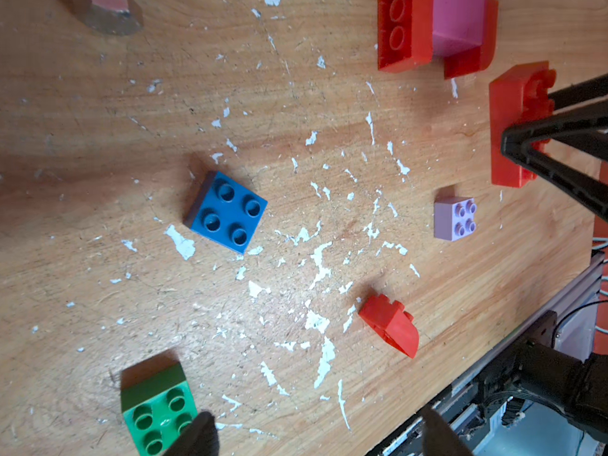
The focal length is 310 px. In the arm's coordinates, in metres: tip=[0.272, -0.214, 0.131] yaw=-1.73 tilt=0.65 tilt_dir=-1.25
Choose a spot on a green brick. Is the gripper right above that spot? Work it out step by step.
Green brick: at (158, 402)
Where the gripper would land: (207, 308)
Gap right in the picture ~ -0.033 m
Gap up in the picture ~ -0.036 m
Picture right, in the arm's axes = (cos(yaw), sin(yaw)) = (cos(-1.73), sin(-1.73)) = (-0.159, -0.987)
Picture up, in the arm's axes = (-sin(yaw), cos(yaw)) = (0.987, -0.159)
Move = gap right * picture right + gap up * picture up = -0.033 * (-0.159, -0.987) + (-0.036) * (0.987, -0.159) = (-0.030, 0.038) m
New position = tip + move = (0.272, -0.214) + (-0.030, 0.038) = (0.242, -0.176) m
Length of the move = sqrt((-0.030)**2 + 0.038**2) = 0.048 m
Lined up (within 0.02 m)? 0.048 >= 0.02, so no
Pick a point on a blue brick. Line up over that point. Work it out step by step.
Blue brick: at (227, 211)
Where the gripper would land: (207, 308)
Gap right in the picture ~ 0.007 m
Gap up in the picture ~ 0.055 m
Picture right, in the arm's axes = (cos(yaw), sin(yaw)) = (cos(-1.73), sin(-1.73)) = (-0.159, -0.987)
Picture up, in the arm's axes = (-sin(yaw), cos(yaw)) = (0.987, -0.159)
Move = gap right * picture right + gap up * picture up = 0.007 * (-0.159, -0.987) + 0.055 * (0.987, -0.159) = (0.053, -0.016) m
New position = tip + move = (0.272, -0.214) + (0.053, -0.016) = (0.325, -0.230) m
Length of the move = sqrt(0.053**2 + (-0.016)**2) = 0.055 m
Lined up to begin with (within 0.02 m)? 0.055 >= 0.02, so no
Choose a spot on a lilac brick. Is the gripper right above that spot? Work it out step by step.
Lilac brick: at (454, 209)
Where the gripper would land: (207, 308)
Gap right in the picture ~ 0.209 m
Gap up in the picture ~ 0.049 m
Picture right, in the arm's axes = (cos(yaw), sin(yaw)) = (cos(-1.73), sin(-1.73)) = (-0.159, -0.987)
Picture up, in the arm's axes = (-sin(yaw), cos(yaw)) = (0.987, -0.159)
Move = gap right * picture right + gap up * picture up = 0.209 * (-0.159, -0.987) + 0.049 * (0.987, -0.159) = (0.015, -0.214) m
New position = tip + move = (0.272, -0.214) + (0.015, -0.214) = (0.287, -0.428) m
Length of the move = sqrt(0.015**2 + (-0.214)**2) = 0.215 m
Lined up (within 0.02 m)? 0.215 >= 0.02, so no
